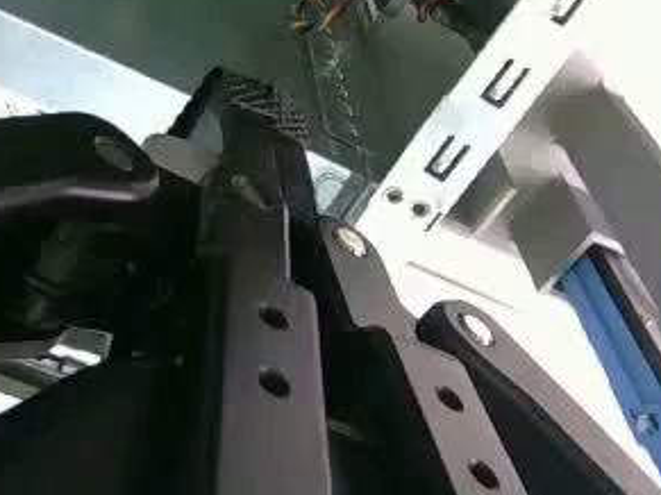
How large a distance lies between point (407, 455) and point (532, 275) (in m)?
0.334

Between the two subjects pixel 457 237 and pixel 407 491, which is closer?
pixel 407 491

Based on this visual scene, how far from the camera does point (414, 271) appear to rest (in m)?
0.456

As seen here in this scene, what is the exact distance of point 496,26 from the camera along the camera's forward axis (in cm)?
20.1

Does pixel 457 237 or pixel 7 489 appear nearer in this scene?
pixel 7 489

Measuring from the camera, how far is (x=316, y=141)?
0.761 feet

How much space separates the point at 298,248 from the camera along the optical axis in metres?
0.126

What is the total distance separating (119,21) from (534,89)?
0.337 feet

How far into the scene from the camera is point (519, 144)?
0.411 meters

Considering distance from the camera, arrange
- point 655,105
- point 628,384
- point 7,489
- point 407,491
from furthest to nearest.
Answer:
1. point 655,105
2. point 628,384
3. point 407,491
4. point 7,489

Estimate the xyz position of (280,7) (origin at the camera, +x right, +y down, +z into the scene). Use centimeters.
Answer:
(-1.7, -8.0, 29.7)

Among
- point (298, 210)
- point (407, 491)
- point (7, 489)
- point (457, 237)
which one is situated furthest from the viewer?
point (457, 237)

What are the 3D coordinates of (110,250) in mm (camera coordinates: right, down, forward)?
(-26, 0, 106)

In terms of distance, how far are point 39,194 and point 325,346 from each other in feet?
0.130

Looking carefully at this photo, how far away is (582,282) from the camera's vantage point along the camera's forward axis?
1.304 feet

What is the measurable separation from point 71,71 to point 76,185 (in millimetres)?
118

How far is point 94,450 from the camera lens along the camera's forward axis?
0.077 metres

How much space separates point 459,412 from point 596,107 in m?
0.322

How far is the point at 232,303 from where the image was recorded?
9.3cm

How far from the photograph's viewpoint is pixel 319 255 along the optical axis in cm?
12.3

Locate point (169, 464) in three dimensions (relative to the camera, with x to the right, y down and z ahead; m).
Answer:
(-0.014, 0.019, 0.080)

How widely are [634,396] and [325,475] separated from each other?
0.294 m
